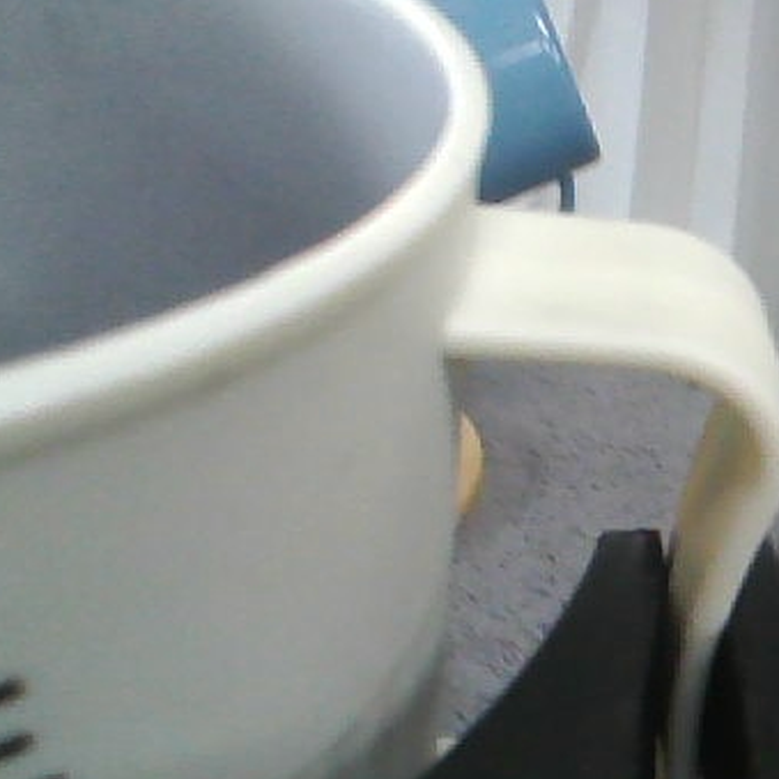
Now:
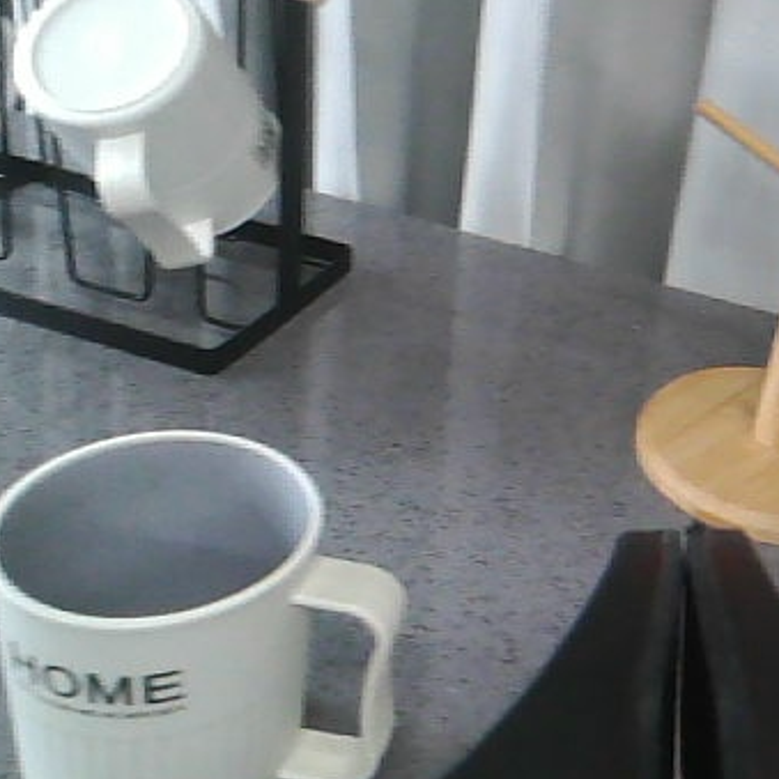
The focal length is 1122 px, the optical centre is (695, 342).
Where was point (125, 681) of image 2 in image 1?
out of view
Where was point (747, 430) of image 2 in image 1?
hidden
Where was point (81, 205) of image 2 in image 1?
out of view
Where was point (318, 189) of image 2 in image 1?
out of view
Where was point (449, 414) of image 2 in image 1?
out of view
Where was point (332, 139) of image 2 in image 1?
out of view
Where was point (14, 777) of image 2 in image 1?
out of view
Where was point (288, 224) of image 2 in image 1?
out of view
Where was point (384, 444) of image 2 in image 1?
out of view
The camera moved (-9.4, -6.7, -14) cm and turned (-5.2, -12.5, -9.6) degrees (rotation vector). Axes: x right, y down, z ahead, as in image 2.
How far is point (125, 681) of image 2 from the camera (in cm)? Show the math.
In image 1: out of view, so can't triangulate
Depth ≈ 27.9 cm
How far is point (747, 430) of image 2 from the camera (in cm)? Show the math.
In image 1: hidden, so can't triangulate
Depth ≈ 53.9 cm
